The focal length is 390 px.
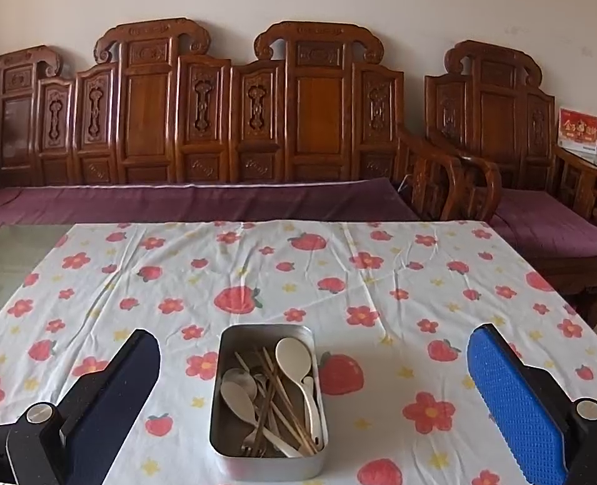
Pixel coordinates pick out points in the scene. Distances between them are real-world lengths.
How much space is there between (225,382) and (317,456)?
0.17 meters

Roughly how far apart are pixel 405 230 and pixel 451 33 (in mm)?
1084

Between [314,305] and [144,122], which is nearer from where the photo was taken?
[314,305]

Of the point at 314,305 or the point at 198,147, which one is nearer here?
the point at 314,305

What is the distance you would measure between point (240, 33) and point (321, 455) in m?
1.51

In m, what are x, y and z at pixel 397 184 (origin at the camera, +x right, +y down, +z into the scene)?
(0.394, -0.232, 1.491)

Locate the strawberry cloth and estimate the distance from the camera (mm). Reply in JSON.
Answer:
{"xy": [377, 285], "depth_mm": 693}

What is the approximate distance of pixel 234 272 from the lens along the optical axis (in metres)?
0.72

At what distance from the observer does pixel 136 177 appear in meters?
1.48

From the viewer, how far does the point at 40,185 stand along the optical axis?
4.756 feet

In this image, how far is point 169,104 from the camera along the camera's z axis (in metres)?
1.42

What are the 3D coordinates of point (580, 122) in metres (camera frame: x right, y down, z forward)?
(1.402, -0.581, 1.471)

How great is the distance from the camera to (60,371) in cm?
46.2

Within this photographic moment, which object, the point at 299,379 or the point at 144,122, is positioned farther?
the point at 144,122

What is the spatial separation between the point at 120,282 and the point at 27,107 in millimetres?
1338

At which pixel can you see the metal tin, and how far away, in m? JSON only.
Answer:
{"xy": [269, 402], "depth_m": 0.446}

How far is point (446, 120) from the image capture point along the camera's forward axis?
58.84 inches

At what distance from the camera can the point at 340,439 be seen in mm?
410

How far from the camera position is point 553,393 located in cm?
7.4
